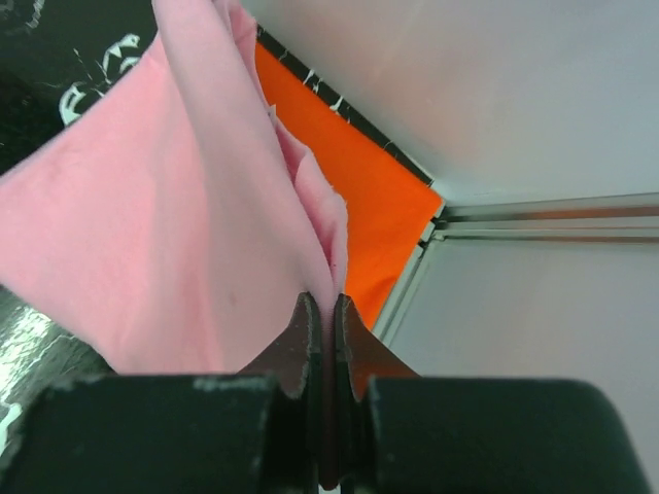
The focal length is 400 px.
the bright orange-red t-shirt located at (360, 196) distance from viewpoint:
13.5 inches.
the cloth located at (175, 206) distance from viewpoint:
9.0 inches.
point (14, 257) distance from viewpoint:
9.1 inches.
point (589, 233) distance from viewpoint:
12.2 inches.
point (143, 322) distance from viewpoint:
9.5 inches.
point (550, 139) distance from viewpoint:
10.9 inches.
